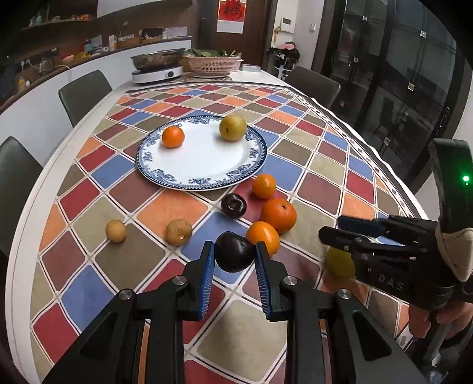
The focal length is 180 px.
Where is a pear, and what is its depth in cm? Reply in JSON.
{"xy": [233, 127], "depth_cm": 28.7}
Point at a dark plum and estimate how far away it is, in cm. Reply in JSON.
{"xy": [233, 256], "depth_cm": 10.9}
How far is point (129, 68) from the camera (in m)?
1.253
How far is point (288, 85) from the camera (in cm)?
74.5
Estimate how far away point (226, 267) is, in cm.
11.2
